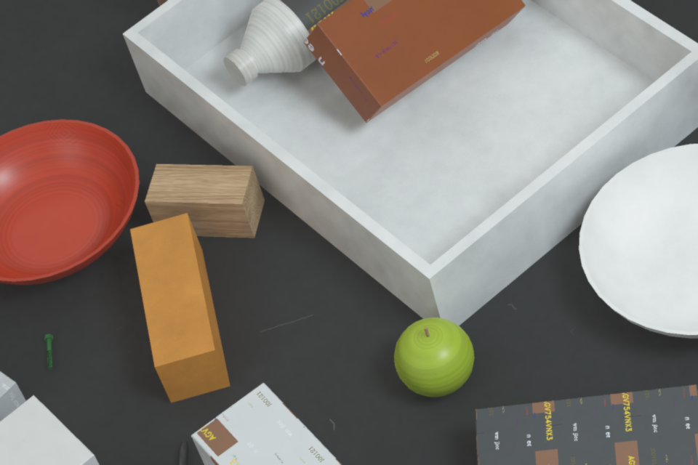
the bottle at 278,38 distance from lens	1.9 meters
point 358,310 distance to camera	1.8 meters
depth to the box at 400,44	1.8 meters
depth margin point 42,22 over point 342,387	0.3 meters
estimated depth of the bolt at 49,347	1.8 meters
